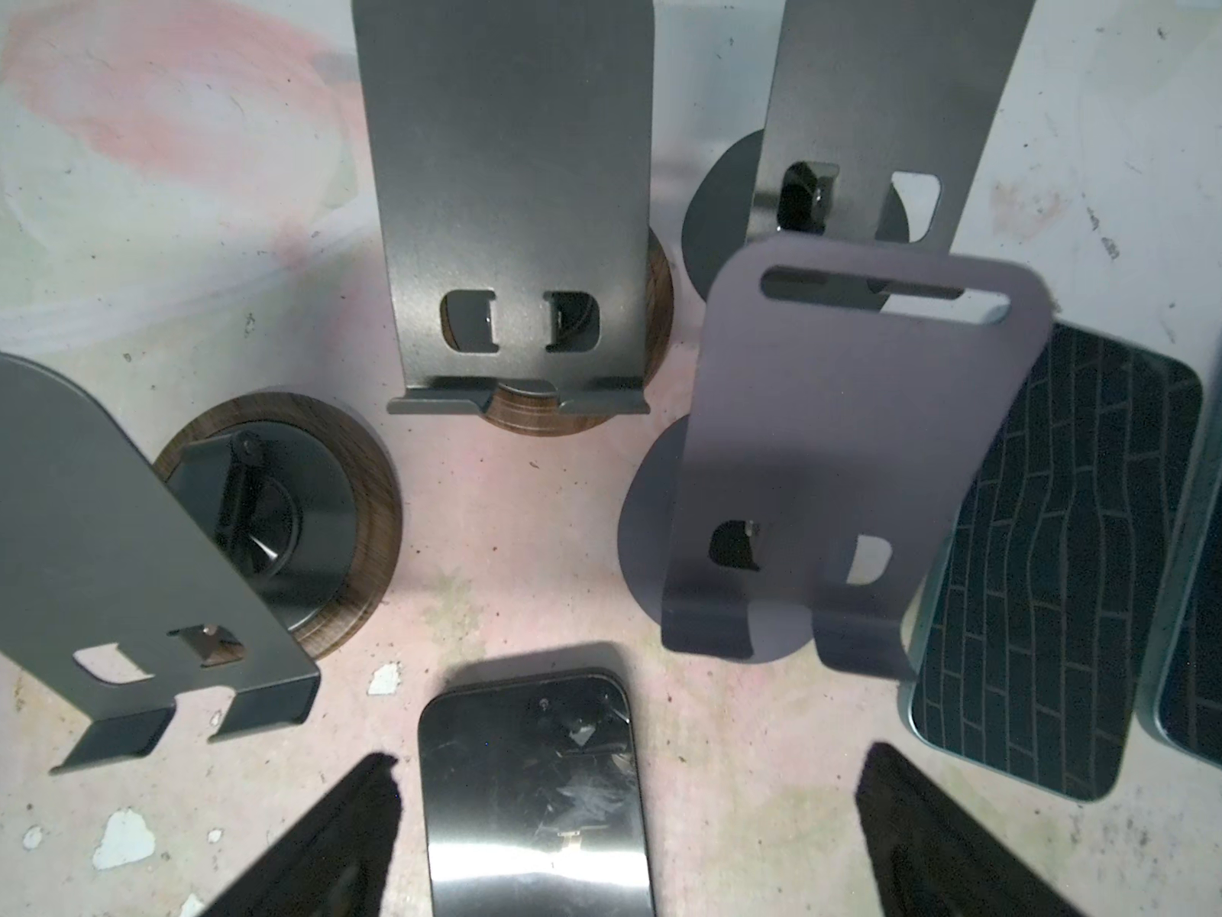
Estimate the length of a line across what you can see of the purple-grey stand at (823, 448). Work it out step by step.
True span ≈ 6.0 cm
Edge pixels: (693, 397), (960, 503)
Span in pixels = sqrt((960 - 693)^2 + (503 - 397)^2) = 287 px
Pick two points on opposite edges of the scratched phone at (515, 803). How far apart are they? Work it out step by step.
True span ≈ 7.1 cm
Edge pixels: (425, 813), (639, 791)
Span in pixels = sqrt((639 - 425)^2 + (813 - 791)^2) = 215 px
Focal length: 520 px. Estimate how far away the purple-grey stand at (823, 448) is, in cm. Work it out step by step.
Distance = focal length * true span / span in pixels = 520 * 6.0 / 287 = 10.9 cm
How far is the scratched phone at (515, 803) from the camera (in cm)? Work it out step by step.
Distance = focal length * true span / span in pixels = 520 * 7.1 / 215 = 17.2 cm
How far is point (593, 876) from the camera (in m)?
0.171
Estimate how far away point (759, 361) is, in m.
0.097
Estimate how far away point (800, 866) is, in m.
0.174
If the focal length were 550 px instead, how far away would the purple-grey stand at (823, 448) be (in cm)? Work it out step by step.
Distance = focal length * true span / span in pixels = 550 * 6.0 / 287 = 11.5 cm
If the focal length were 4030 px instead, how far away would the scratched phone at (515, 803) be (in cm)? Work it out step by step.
Distance = focal length * true span / span in pixels = 4030 * 7.1 / 215 = 133.1 cm
